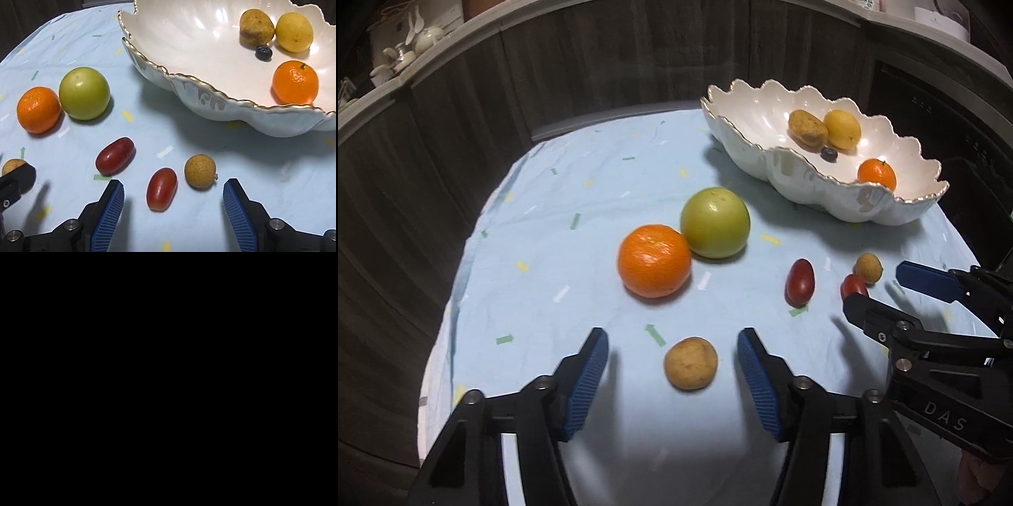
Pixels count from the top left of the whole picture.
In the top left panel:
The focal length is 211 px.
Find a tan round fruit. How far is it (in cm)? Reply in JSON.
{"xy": [200, 171], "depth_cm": 13.4}
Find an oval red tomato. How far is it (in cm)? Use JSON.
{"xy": [162, 194], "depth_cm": 12.8}
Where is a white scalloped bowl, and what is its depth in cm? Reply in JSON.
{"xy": [204, 87], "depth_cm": 10.5}
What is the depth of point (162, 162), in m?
0.16
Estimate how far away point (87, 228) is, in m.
0.07
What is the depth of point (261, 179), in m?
0.14
